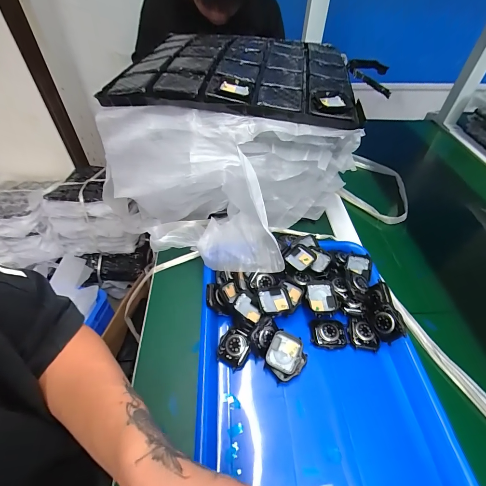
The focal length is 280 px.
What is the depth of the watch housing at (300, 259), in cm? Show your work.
Edges: (289, 249), (310, 265)
Physical span ≈ 3.9 cm
Span in pixels = √((310 - 289)² + (265 - 249)²) = 26 px
Depth = focal length · physical span / span in pixels = 280 · 3.9 / 26 = 42.0 cm
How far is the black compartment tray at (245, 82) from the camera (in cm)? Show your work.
Edges: (94, 95), (364, 122)
Physical span ≈ 42.8 cm
Span in pixels = √((364 - 94)² + (122 - 95)²) = 271 px
Depth = focal length · physical span / span in pixels = 280 · 42.8 / 271 = 44.2 cm
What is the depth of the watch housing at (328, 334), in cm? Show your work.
Edges: (311, 334), (345, 334)
Physical span ≈ 4.3 cm
Span in pixels = 345 - 311 = 34 px
Depth = focal length · physical span / span in pixels = 280 · 4.3 / 34 = 35.4 cm
